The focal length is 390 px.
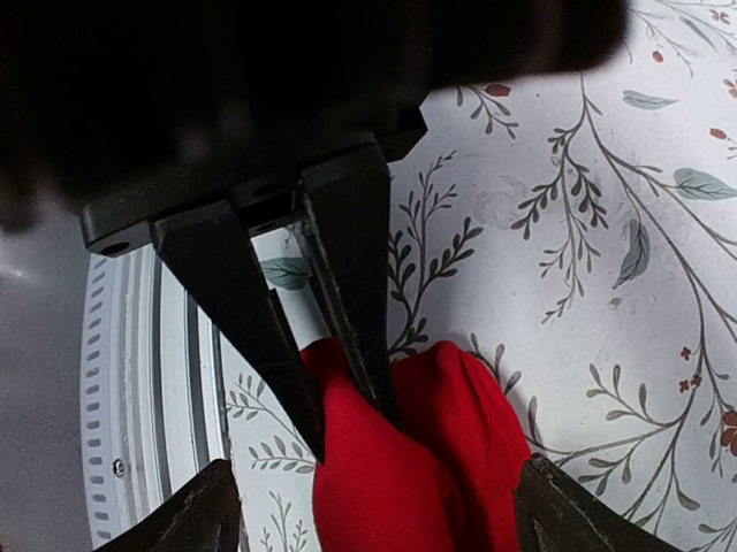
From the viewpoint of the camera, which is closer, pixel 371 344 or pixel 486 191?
pixel 371 344

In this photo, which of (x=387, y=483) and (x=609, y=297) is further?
(x=609, y=297)

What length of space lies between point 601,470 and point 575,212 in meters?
0.088

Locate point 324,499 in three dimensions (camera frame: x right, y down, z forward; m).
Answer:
(-0.012, 0.061, 0.093)

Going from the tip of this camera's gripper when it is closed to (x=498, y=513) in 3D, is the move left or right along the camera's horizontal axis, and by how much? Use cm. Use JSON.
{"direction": "right", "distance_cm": 3.7}

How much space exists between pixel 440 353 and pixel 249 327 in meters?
0.064

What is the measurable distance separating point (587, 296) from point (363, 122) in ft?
0.294

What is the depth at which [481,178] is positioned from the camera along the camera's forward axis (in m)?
0.145

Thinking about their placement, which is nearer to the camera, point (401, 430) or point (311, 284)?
point (401, 430)

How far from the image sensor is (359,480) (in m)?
0.090

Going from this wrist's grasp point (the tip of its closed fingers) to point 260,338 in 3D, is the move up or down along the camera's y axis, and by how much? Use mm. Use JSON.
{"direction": "up", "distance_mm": 38}

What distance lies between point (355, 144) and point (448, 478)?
0.319 ft

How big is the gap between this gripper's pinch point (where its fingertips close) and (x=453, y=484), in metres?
0.029

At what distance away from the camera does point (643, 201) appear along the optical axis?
0.117 meters

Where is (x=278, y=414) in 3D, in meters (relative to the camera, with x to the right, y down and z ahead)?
(-0.036, 0.055, 0.143)

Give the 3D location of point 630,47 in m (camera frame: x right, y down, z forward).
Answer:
(0.124, -0.108, 0.137)

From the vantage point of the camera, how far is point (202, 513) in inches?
2.77

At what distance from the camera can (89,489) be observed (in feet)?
0.556

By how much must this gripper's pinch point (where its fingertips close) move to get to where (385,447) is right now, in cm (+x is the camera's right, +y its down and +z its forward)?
(0.2, -0.8, 0.0)

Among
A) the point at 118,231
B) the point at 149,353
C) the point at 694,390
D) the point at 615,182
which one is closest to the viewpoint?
the point at 118,231

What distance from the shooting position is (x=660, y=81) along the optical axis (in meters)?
0.127

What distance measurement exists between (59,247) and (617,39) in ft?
1.406

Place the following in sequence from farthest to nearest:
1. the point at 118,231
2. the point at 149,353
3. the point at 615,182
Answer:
the point at 149,353 > the point at 615,182 > the point at 118,231

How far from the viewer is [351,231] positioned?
0.087 meters

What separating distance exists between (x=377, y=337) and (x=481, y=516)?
66mm

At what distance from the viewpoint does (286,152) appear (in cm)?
7.9

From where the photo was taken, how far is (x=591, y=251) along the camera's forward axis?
0.393ft
